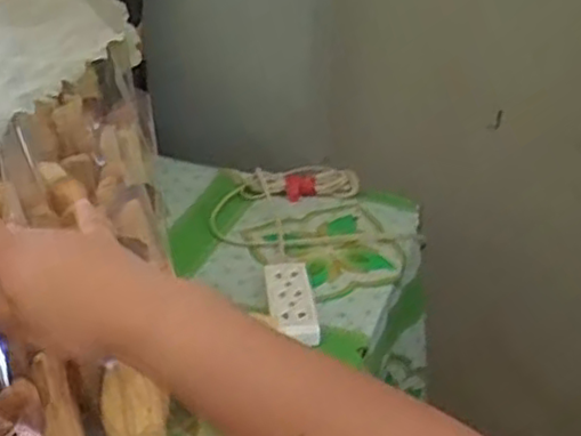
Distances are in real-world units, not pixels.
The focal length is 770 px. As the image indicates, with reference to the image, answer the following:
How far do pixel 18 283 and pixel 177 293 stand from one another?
80 millimetres

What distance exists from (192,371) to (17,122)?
1.023ft

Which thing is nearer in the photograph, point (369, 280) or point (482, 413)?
point (369, 280)

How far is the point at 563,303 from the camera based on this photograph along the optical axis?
58.76 inches

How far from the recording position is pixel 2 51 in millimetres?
662

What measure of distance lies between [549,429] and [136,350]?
151.8cm

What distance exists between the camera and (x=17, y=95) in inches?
23.75

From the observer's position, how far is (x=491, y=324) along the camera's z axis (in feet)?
5.437

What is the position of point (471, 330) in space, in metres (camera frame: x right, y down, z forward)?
(0.396, 0.245, 1.700)

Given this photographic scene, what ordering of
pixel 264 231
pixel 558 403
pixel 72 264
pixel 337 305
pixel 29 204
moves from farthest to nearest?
pixel 558 403 → pixel 264 231 → pixel 337 305 → pixel 29 204 → pixel 72 264

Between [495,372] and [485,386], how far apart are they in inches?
1.73

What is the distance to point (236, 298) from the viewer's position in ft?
2.551

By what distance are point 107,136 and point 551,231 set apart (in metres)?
0.937

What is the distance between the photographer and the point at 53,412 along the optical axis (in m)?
0.481

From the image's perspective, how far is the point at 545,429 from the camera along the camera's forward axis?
1.683m

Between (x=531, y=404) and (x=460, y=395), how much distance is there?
0.519ft

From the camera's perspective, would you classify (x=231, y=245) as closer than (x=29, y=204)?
No

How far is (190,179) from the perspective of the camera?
36.59 inches

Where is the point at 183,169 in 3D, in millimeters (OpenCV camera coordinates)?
(-132, -60, 947)

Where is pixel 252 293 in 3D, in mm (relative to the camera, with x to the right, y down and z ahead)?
(-38, 76, 777)

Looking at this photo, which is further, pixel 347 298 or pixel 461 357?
pixel 461 357

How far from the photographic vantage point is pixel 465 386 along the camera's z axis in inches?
69.22

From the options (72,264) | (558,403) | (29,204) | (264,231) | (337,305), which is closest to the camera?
(72,264)
